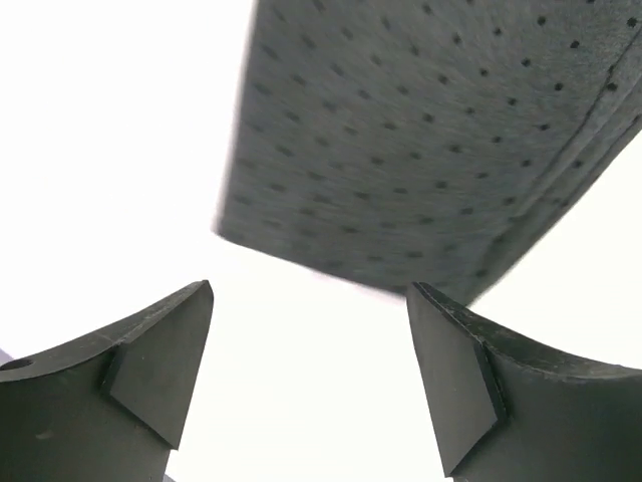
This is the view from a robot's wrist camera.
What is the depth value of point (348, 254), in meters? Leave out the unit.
0.260

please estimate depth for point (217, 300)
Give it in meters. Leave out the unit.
0.296

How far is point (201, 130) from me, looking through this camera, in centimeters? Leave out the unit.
27.6

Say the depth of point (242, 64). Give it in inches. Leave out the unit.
10.3

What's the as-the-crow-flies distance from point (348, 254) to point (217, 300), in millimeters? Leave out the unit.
109

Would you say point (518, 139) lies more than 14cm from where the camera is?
Yep.

